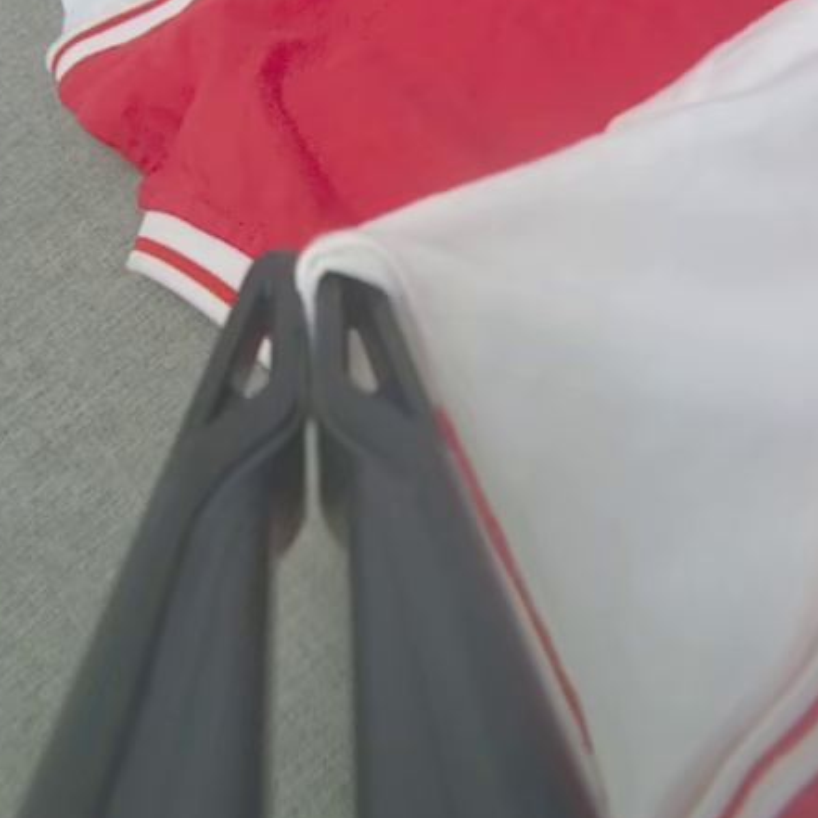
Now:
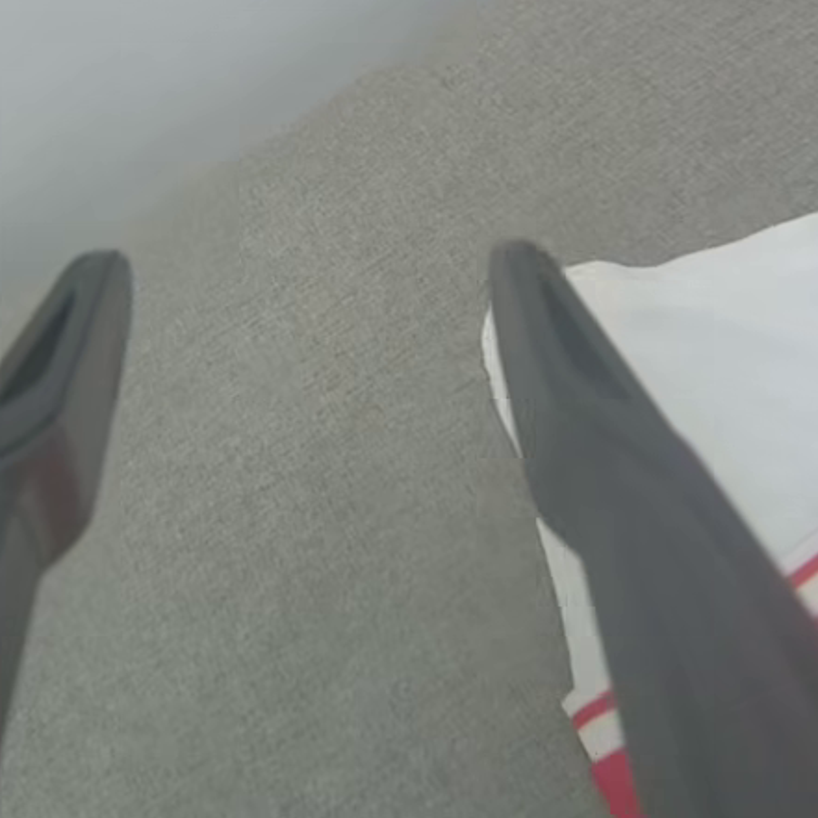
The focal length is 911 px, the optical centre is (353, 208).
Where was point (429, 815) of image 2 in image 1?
[30, 427]
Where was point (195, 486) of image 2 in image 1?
out of view
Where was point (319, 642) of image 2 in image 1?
out of view
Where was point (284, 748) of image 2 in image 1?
out of view
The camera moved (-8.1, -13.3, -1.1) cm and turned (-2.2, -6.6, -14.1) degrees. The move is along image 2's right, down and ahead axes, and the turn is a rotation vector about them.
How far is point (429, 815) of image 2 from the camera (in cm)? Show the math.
In image 1: (30, 427)
Lens distortion: too large to triangulate
Depth ~ 23.6 cm
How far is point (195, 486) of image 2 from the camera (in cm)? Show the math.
In image 1: out of view, so can't triangulate
Depth ~ 30.2 cm
